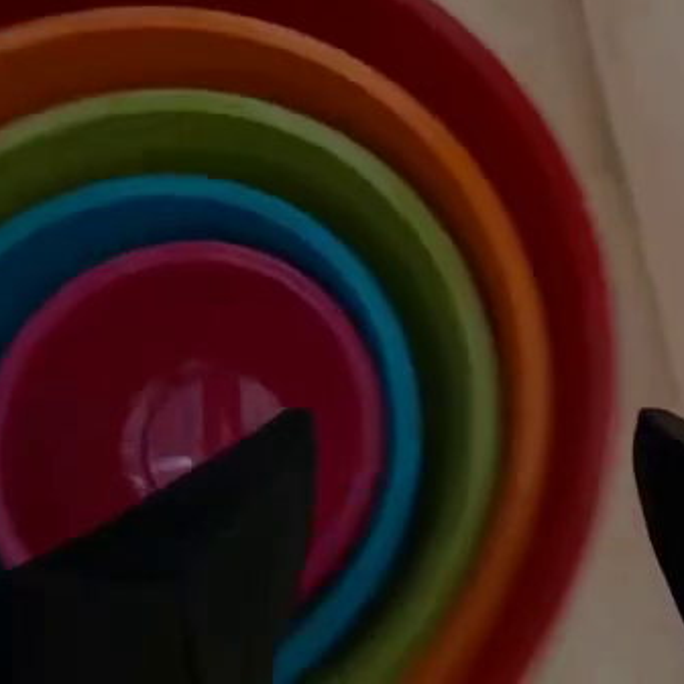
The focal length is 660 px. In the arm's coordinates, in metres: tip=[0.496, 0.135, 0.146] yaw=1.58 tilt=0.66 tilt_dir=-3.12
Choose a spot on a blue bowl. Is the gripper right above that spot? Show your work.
Blue bowl: at (125, 214)
Spot straight below the gripper: (453, 465)
Gap right in the image ≈ -0.100 m
Gap up in the image ≈ 0.079 m
Image right, in the arm's axes = (cos(yaw), sin(yaw)) = (cos(1.58), sin(1.58)) = (-0.009, 1.000)
Image up, in the arm's axes = (-sin(yaw), cos(yaw)) = (-1.000, -0.009)
Move = gap right × image right + gap up × image up = -0.100 × (-0.009, 1.000) + 0.079 × (-1.000, -0.009) = (-0.078, -0.101) m
Goal = tip + move = (0.496, 0.135) + (-0.078, -0.101) = (0.418, 0.034) m
Distance to move = √((-0.078)² + (-0.101)²) = 0.128 m
Lined up (within 0.02 m)? 0.128 ≥ 0.02, so no
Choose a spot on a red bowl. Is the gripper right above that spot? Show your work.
Red bowl: at (192, 338)
Spot straight below the gripper: (453, 465)
Gap right in the image ≈ -0.084 m
Gap up in the image ≈ 0.045 m
Image right, in the arm's axes = (cos(yaw), sin(yaw)) = (cos(1.58), sin(1.58)) = (-0.009, 1.000)
Image up, in the arm's axes = (-sin(yaw), cos(yaw)) = (-1.000, -0.009)
Move = gap right × image right + gap up × image up = -0.084 × (-0.009, 1.000) + 0.045 × (-1.000, -0.009) = (-0.044, -0.084) m
Goal = tip + move = (0.496, 0.135) + (-0.044, -0.084) = (0.452, 0.051) m
Distance to move = √((-0.044)² + (-0.084)²) = 0.095 m
Lined up (within 0.02 m)? 0.095 ≥ 0.02, so no
